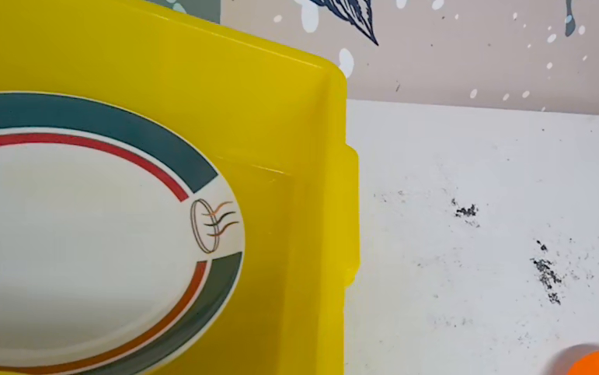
Let me know the depth of the surface at (67, 176). Report lengths in inches. Round it.
14 inches
What distance is the surface at (158, 373) from the camera at, in inches? Round it.
12 inches
Please compare the surface at (528, 208) and the surface at (593, 145) and say which is nearer to the camera.
the surface at (528, 208)
Please report the distance between the lens and the surface at (429, 120). Report lengths in inches. Round it.
21 inches
Report the point-to-point distance between the surface at (464, 40) and the surface at (429, 120). Report lengths in inches. Round it.
3 inches
Estimate the camera's range to the surface at (464, 40). Report lengths in inches. Round it.
21 inches
Camera distance of the surface at (235, 237), in inches? Round it.
14 inches
